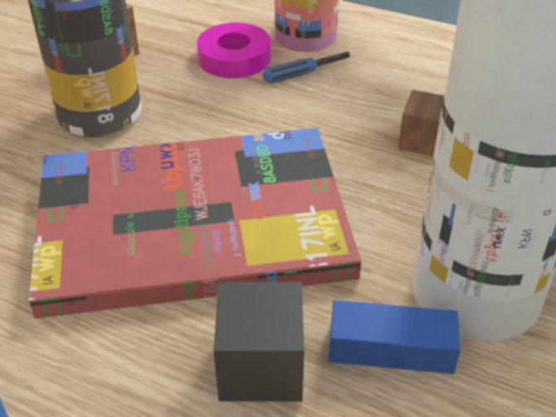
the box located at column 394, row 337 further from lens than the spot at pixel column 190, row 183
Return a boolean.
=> False
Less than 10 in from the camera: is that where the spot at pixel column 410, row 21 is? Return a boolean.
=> False
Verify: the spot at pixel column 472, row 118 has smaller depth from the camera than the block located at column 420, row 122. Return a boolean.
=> True
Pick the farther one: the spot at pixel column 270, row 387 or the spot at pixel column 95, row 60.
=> spot at pixel column 95, row 60
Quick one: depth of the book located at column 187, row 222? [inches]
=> 22.0
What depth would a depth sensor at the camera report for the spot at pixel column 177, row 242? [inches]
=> 21.4
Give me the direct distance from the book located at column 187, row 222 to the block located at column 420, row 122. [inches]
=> 8.1
